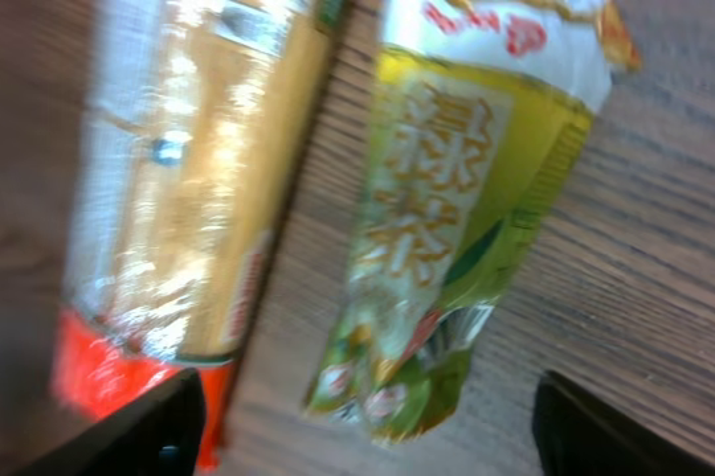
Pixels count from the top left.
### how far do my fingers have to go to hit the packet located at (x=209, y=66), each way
About 0.050 metres to the left, 0.064 metres up and 0.074 metres forward.

